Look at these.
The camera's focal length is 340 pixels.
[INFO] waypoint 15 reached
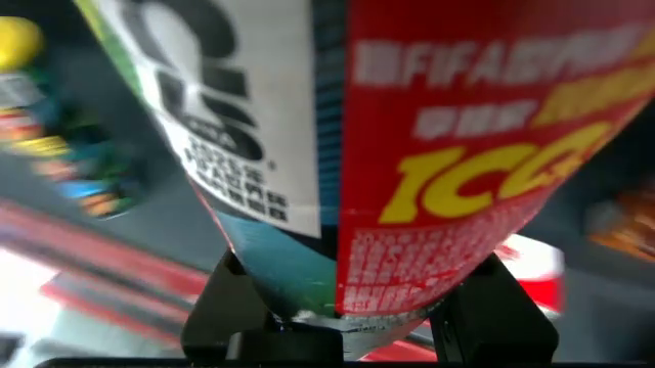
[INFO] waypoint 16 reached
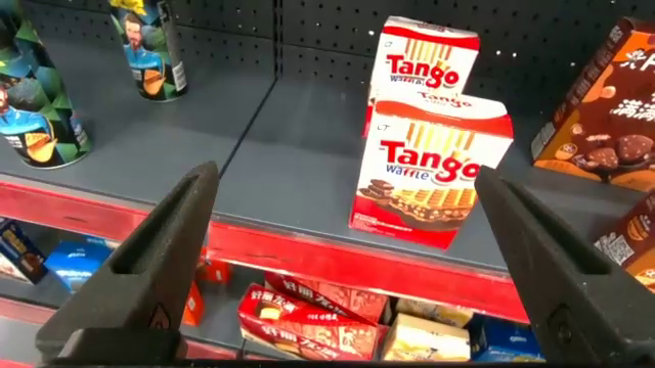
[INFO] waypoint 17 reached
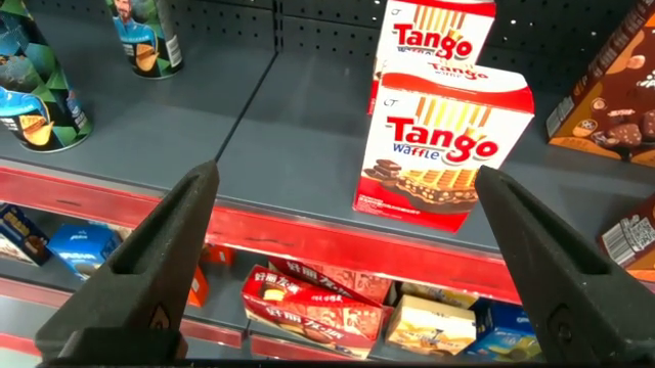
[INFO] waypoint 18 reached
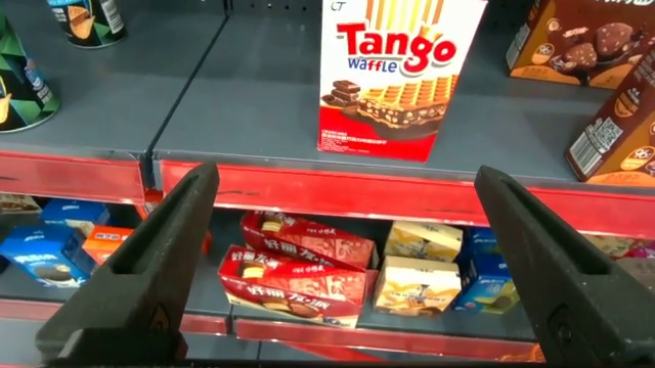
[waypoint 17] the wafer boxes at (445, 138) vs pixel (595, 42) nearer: The wafer boxes at (445, 138)
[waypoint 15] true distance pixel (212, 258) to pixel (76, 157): 167 millimetres
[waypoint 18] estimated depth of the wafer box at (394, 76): 243 millimetres
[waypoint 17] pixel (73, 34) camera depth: 499 millimetres
